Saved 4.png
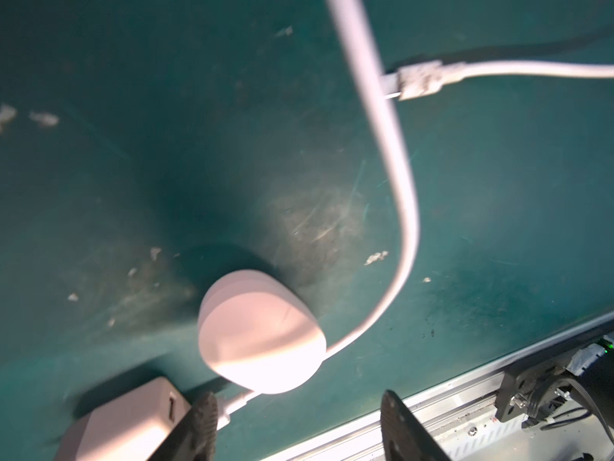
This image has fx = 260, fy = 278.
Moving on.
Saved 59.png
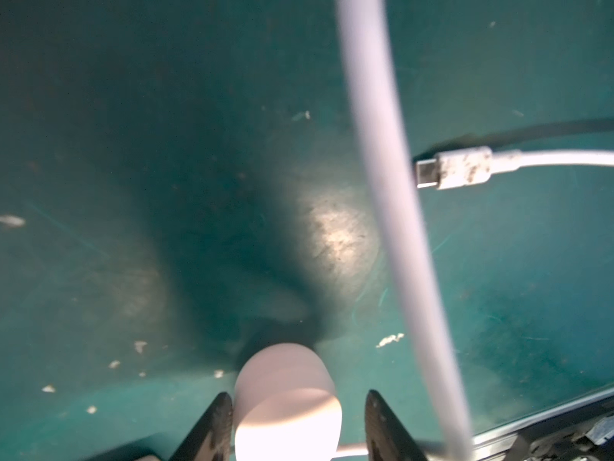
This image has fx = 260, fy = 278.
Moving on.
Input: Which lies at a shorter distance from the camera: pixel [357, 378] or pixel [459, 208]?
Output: pixel [459, 208]
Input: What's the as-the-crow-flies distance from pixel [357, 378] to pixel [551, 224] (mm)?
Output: 107
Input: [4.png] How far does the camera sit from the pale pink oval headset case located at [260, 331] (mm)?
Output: 97
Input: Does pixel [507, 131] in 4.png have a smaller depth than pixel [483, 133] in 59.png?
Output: no
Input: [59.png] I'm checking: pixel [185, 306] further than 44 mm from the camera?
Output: yes
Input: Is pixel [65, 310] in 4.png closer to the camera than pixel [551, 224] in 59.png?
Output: yes
